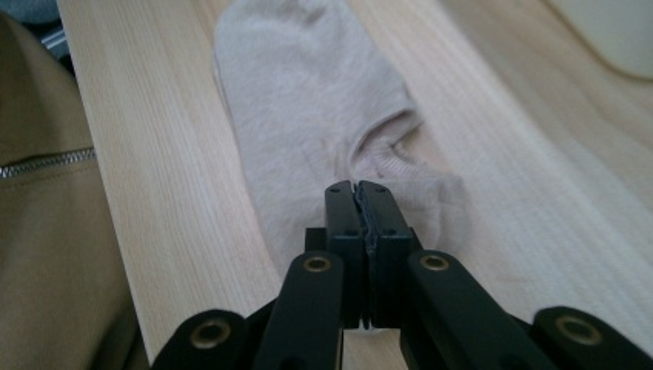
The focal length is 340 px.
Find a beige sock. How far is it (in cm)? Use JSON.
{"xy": [321, 105], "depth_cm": 16.9}
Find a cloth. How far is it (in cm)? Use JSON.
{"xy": [68, 326], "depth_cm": 15.8}
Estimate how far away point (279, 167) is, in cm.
16.2
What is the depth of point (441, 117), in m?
0.157
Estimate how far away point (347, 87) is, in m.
0.169
